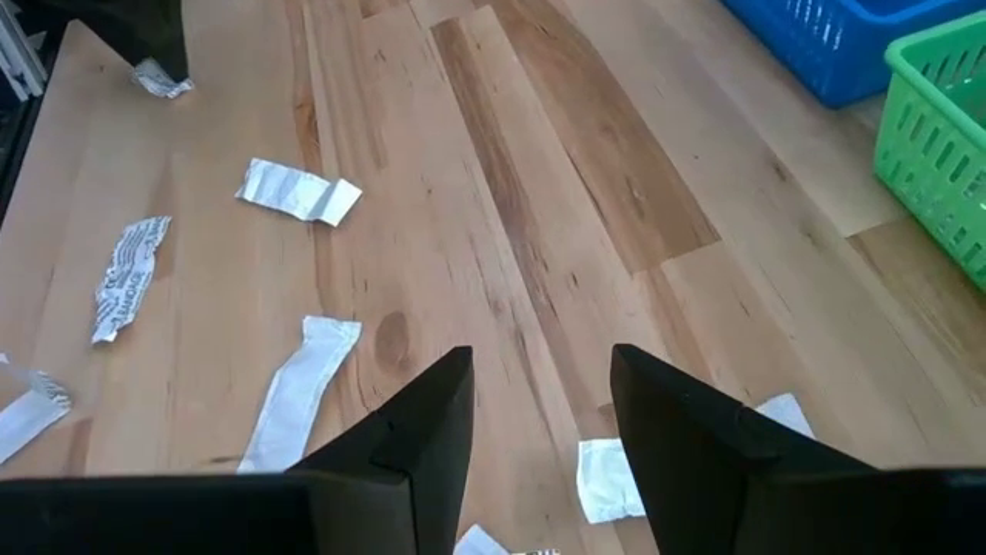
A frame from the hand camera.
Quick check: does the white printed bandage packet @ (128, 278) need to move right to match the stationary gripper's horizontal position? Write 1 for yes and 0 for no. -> 1
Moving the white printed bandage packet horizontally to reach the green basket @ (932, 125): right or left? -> right
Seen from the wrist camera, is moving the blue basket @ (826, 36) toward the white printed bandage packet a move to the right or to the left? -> left
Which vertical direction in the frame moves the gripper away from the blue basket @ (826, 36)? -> down
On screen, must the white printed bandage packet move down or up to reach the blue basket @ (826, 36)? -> up
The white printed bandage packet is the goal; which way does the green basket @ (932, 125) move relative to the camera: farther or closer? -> farther
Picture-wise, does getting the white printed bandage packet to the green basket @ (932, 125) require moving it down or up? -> up
